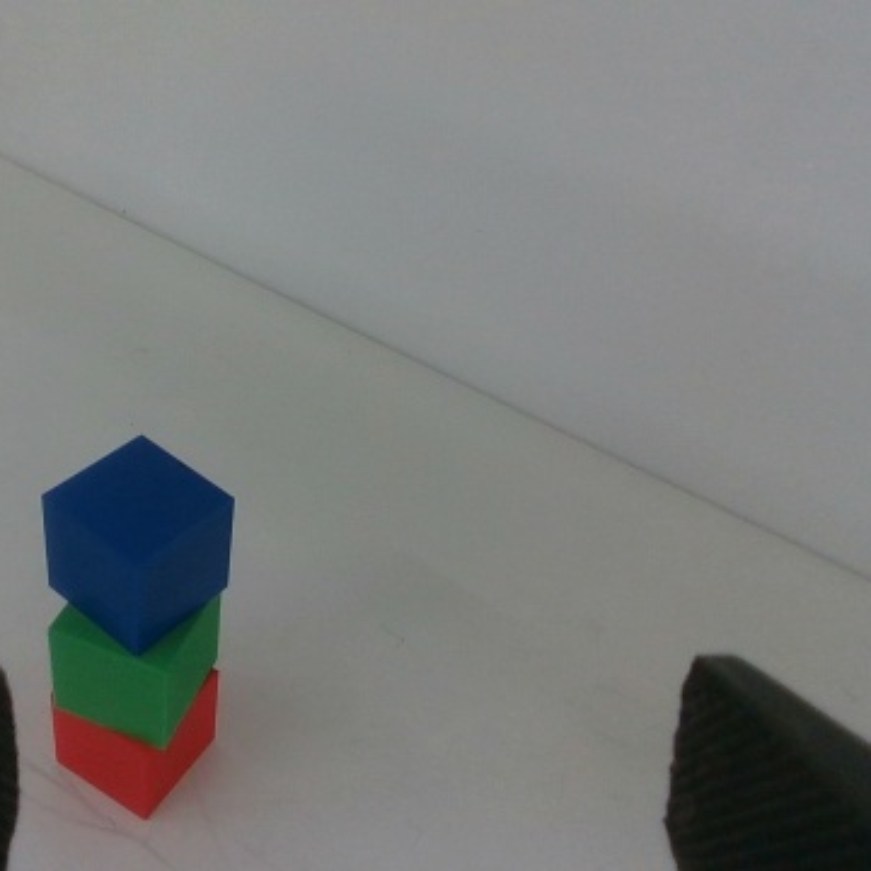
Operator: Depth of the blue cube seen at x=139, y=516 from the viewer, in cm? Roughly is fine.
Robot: around 39 centimeters
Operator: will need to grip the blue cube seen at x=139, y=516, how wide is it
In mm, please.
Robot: around 71 millimeters
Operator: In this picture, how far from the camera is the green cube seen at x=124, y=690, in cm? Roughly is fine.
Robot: around 42 centimeters
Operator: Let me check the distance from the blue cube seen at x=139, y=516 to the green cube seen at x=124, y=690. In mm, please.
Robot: around 77 millimeters
